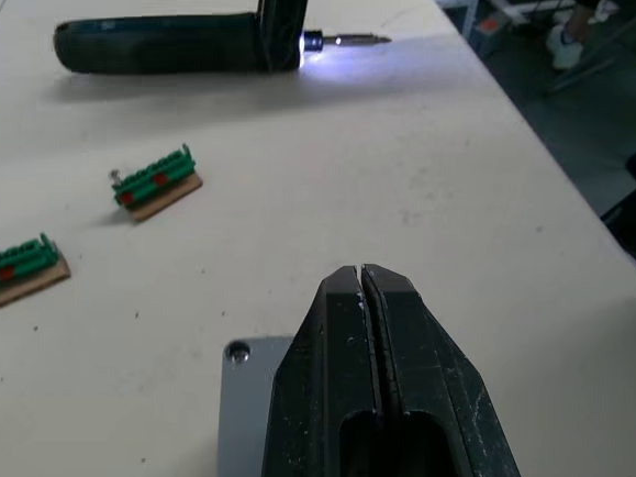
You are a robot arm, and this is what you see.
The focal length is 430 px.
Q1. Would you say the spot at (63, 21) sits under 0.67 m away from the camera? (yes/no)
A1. yes

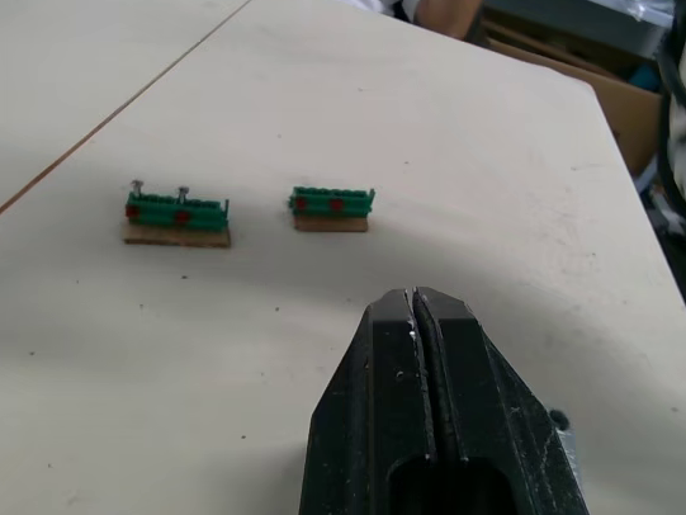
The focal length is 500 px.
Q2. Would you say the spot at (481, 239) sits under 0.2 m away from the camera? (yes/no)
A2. no

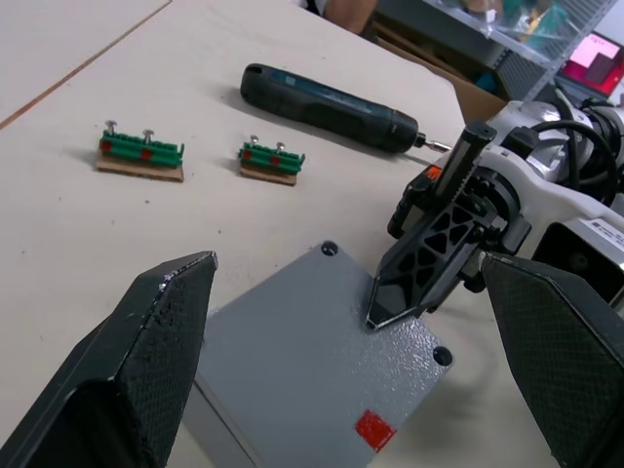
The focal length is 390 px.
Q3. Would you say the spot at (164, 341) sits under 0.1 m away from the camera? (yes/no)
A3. yes

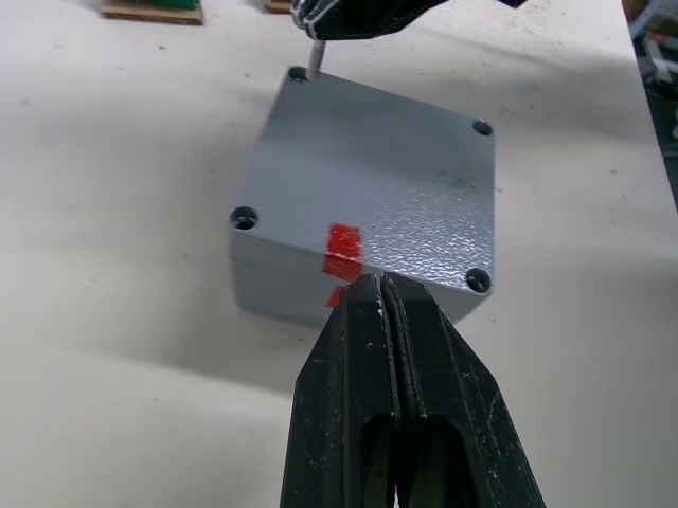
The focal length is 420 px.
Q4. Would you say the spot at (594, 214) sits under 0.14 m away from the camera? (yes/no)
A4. no

